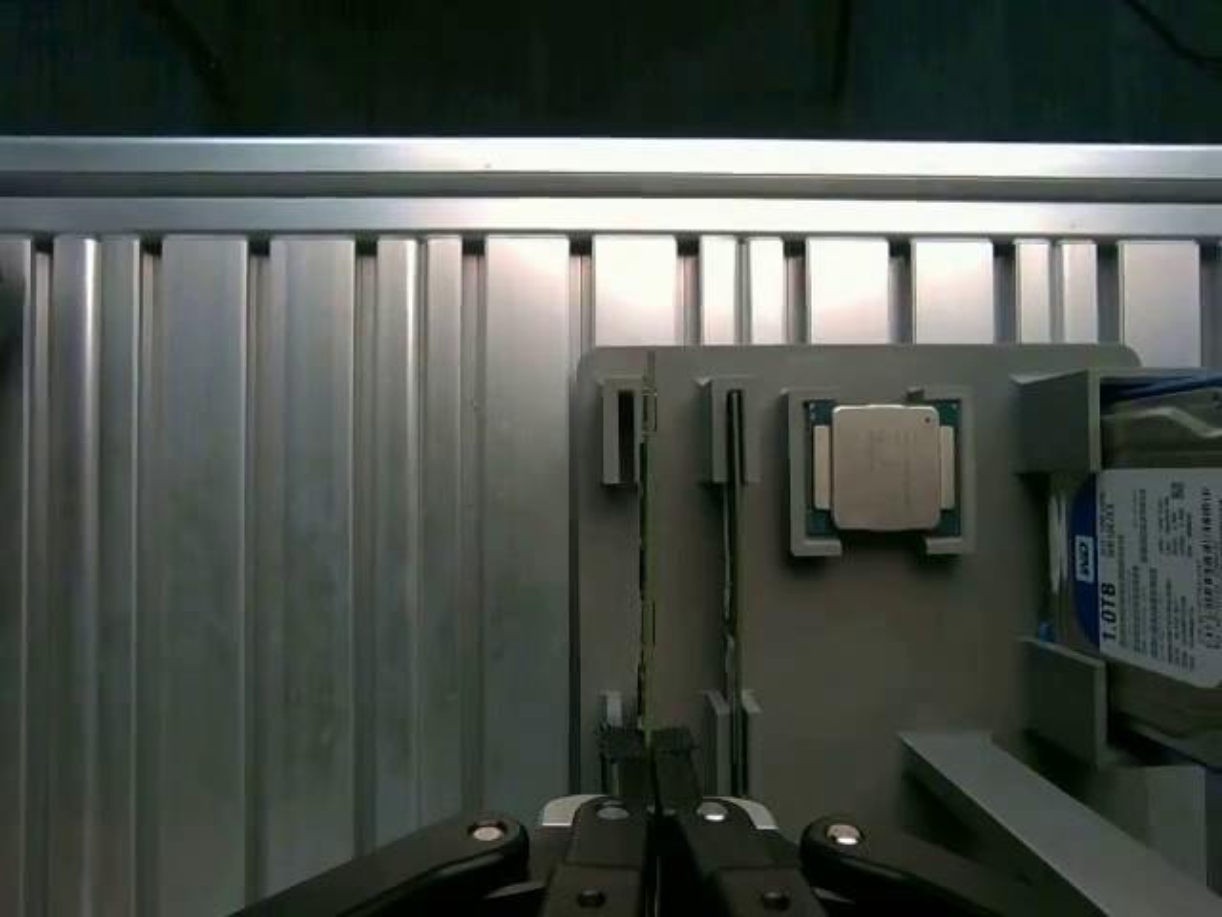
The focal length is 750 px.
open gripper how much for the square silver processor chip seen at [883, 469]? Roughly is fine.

Somewhere near 4 cm.

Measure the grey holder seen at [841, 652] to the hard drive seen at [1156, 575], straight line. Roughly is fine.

Looks like 10 cm.

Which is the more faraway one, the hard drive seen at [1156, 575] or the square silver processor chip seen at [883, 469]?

The square silver processor chip, by depth.

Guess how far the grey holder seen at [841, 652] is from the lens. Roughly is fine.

Its depth is about 27 cm.

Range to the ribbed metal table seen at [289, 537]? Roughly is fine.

It's roughly 27 cm from the lens.

